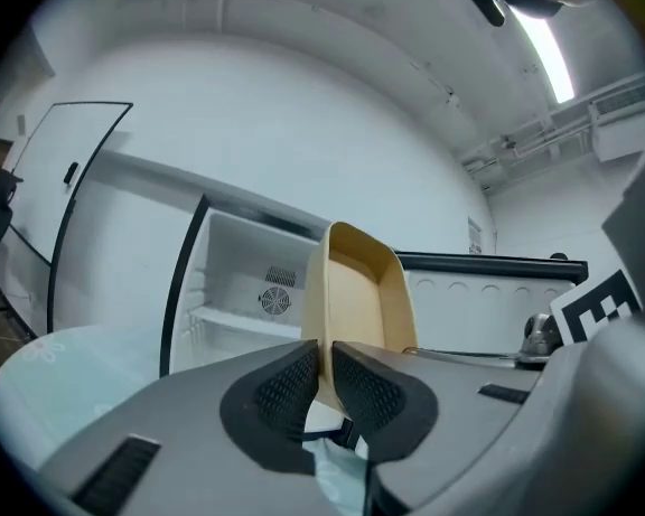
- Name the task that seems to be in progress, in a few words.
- Moving a bin at a fridge
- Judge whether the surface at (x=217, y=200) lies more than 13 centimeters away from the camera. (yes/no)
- yes
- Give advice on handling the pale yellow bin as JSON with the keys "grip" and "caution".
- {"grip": "Pinch one wall firmly between the two fingers", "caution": "Keep it clear of the fridge's edges and door while moving it"}
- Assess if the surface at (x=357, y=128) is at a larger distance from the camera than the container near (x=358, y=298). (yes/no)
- yes
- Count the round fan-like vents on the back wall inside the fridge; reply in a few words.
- One round vent
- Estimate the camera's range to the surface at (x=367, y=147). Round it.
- 107 centimeters
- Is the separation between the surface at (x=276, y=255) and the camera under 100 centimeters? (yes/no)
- yes
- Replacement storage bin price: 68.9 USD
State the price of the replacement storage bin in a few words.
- 68.9 USD
